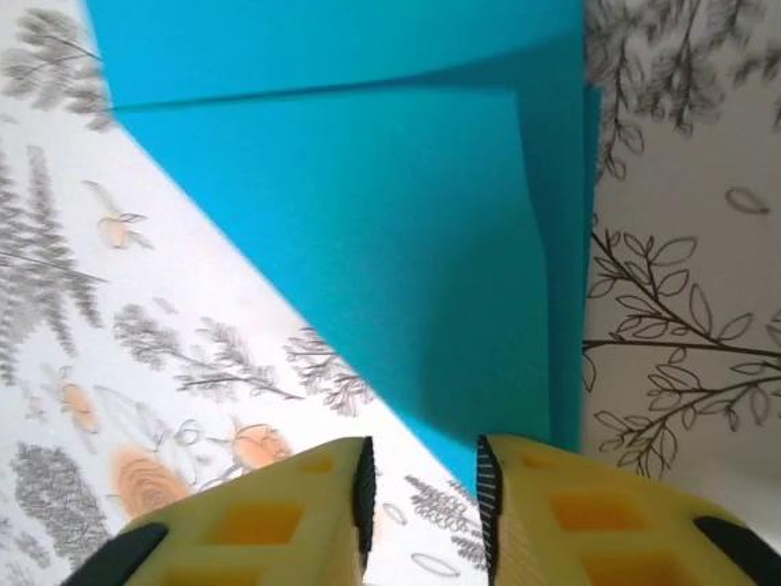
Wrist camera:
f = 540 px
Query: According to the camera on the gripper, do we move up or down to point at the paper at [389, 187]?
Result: Up.
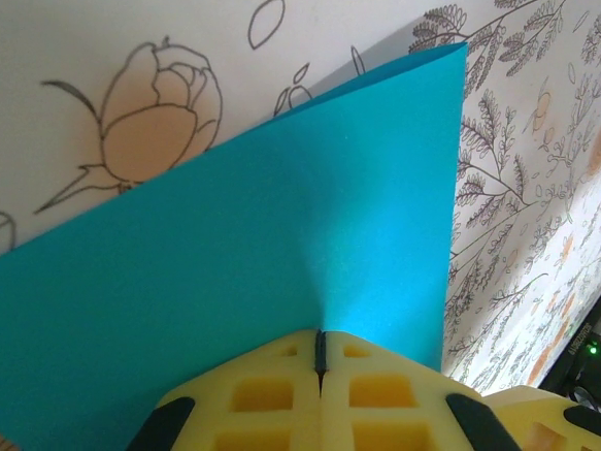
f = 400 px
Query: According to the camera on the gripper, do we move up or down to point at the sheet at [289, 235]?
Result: Up.
